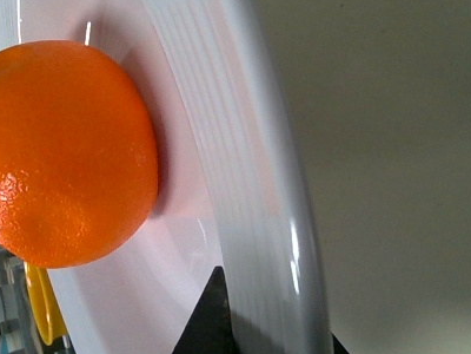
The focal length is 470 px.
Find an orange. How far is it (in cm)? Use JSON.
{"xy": [54, 126], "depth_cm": 13.0}
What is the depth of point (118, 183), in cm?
13.7
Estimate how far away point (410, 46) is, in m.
0.118
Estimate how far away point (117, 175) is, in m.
0.136
